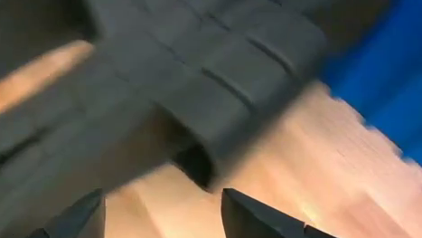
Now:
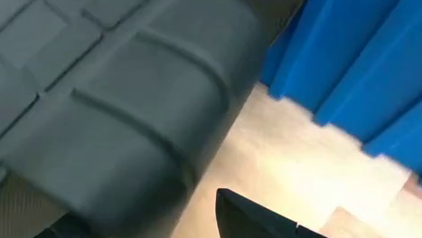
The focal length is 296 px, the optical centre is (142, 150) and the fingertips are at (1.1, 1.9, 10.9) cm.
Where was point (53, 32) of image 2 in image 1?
[190, 25]
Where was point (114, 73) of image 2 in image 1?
[225, 62]
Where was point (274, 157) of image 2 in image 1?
[320, 145]
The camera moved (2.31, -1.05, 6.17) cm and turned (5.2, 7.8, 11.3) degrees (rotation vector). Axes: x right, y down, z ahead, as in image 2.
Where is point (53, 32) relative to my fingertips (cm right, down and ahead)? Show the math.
In image 1: (190, 25)
Lens distortion: small
Without the rotation = (190, 25) rotated by (-5.2, -7.8, -11.3) degrees = (127, 53)
Disparity in x = 127 - 53 = 74 px
Pixels from centre = 127 - 142 = -15 px
Depth = (focal length · move right - pixels from centre · move ahead) / disparity = (296 · 2.31 - (-15) · 6.17) / 74 = (683.76 - (-92.55)) / 74 = 776.31 / 74 = 10.5 cm
Right of the camera = (x - centre x) · depth / focal length = (53 - 142) · 10.5 / 296 = -3.2 cm
Down from the camera = (y - centre y) · depth / focal length = (32 - 150) · 10.5 / 296 = -4.2 cm
From the fingertips = (right, down, depth) - fingertips = (-3.2, -4.2, 10.5) - (1.1, 1.9, 10.9) = (-4.3, -6.1, -0.4) cm
Between the fingers? no
